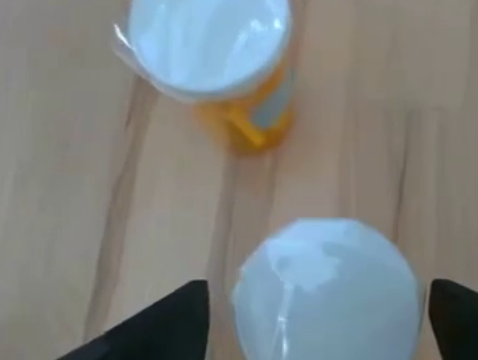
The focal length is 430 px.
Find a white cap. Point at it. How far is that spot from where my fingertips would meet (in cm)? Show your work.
Where the fingertips would meet: at (322, 301), depth ≈ 11.0 cm
White cap: at (207, 29), depth ≈ 11.5 cm
Ahead = object depth − fingertip depth = 11.5 − 11.0 = 0.5 cm
Right of the fingertips ≈ -3.0 cm
Down from the fingertips ≈ -7.2 cm
Straight-line distance = √(ahead² + right² + down²) = √(0.5² + (-3.0)² + (-7.2)²) = 7.8 cm
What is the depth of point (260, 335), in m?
0.102
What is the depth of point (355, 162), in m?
0.173
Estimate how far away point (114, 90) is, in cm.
18.8
